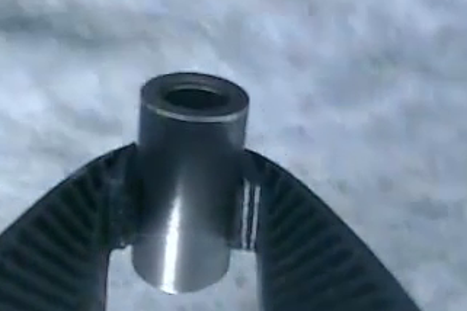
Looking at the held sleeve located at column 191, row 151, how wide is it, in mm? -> Roughly 21 mm
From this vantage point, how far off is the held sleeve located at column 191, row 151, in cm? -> Roughly 10.7 cm
